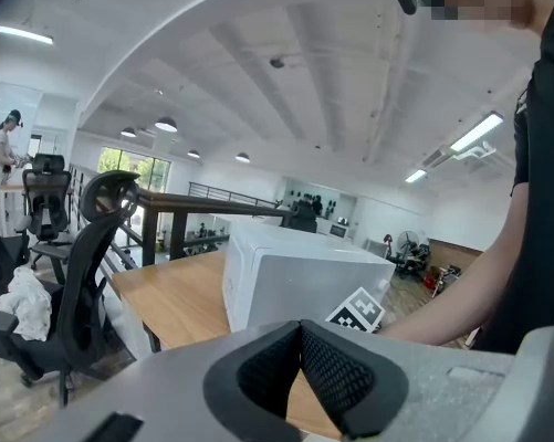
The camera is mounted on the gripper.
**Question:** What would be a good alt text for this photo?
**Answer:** A wide-angle view past a gripper of a bright indoor workspace with a table, office chairs and a railing.

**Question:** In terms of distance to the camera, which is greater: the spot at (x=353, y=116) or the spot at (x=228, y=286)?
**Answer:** spot at (x=353, y=116)

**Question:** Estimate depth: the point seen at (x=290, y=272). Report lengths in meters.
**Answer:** 0.29

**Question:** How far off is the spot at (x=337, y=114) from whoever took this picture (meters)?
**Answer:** 3.58

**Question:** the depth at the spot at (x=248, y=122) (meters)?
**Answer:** 5.10

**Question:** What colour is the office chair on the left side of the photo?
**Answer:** The office chair is black.

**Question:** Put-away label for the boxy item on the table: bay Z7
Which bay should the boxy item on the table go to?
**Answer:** It should go to bay Z7.

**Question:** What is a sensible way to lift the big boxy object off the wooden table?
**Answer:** With both hands, from underneath

